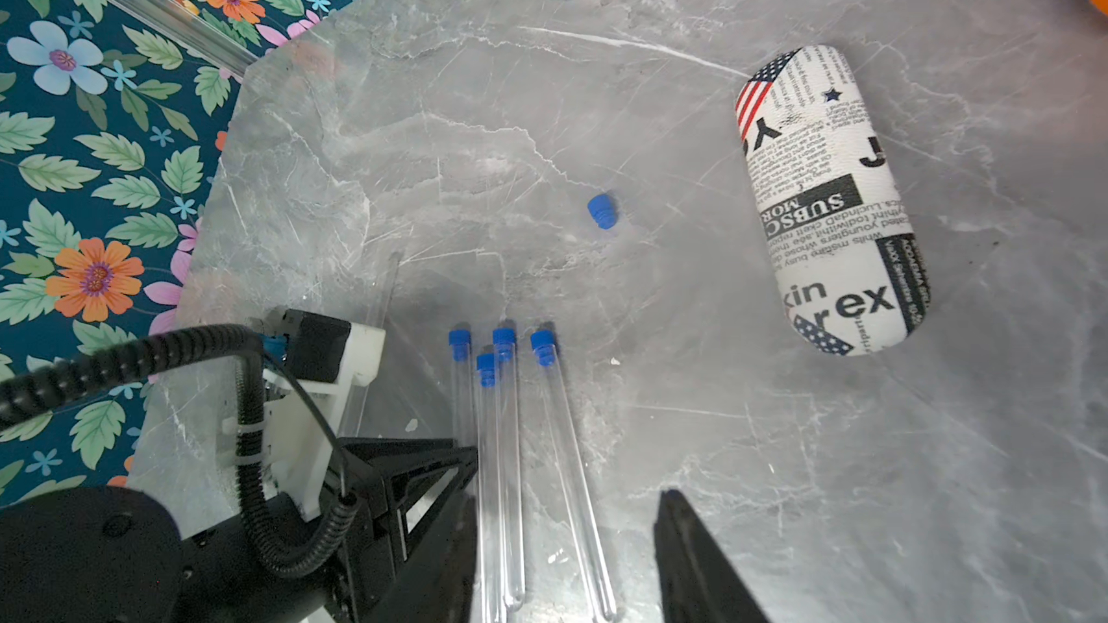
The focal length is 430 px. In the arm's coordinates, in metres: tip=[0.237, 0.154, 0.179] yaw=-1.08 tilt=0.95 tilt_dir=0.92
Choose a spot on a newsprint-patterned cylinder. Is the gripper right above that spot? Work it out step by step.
Newsprint-patterned cylinder: at (833, 196)
Spot straight below the gripper: (716, 476)
Gap right in the picture ≈ 0.075 m
Gap up in the picture ≈ 0.117 m
Picture right, in the arm's axes = (cos(yaw), sin(yaw)) = (cos(-1.08), sin(-1.08)) = (0.471, -0.882)
Picture up, in the arm's axes = (-sin(yaw), cos(yaw)) = (0.882, 0.471)
Move = gap right × picture right + gap up × picture up = 0.075 × (0.471, -0.882) + 0.117 × (0.882, 0.471) = (0.139, -0.011) m
New position = tip + move = (0.237, 0.154) + (0.139, -0.011) = (0.376, 0.143) m
Distance to move = √(0.139² + (-0.011)²) = 0.139 m
Lined up (within 0.02 m)? 0.139 ≥ 0.02, so no
